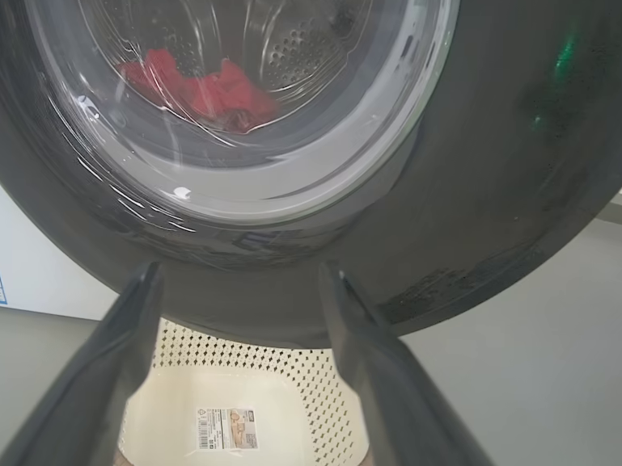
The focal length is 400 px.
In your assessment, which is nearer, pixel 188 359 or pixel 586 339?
pixel 188 359

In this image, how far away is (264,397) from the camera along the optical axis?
567mm

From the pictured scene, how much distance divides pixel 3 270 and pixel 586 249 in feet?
4.632

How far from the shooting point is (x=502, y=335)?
2.824 ft

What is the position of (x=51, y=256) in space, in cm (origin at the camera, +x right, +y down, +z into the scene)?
(-32.5, 3.2, 44.9)

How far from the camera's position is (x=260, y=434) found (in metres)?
0.528

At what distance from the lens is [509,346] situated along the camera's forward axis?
84.1 cm

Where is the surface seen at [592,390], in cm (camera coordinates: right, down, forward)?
(51.4, 29.0, 82.5)

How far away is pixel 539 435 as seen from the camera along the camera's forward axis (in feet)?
2.305

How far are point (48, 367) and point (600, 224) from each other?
1568mm

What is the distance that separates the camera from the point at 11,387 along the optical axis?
45.3 centimetres

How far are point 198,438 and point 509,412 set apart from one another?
0.515 meters

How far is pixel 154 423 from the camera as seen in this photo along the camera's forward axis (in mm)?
488

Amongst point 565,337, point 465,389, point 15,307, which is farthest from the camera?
point 565,337

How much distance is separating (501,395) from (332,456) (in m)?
0.387

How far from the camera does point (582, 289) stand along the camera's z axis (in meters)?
1.089

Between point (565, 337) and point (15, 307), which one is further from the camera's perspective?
point (565, 337)

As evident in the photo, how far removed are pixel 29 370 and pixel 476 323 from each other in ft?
2.608

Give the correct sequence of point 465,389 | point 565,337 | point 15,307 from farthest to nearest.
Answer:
point 565,337, point 465,389, point 15,307

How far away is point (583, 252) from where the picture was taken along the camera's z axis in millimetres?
1231

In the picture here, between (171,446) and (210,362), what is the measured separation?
0.399ft

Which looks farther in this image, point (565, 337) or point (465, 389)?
point (565, 337)

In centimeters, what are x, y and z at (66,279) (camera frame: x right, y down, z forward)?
(-32.3, 6.4, 48.1)
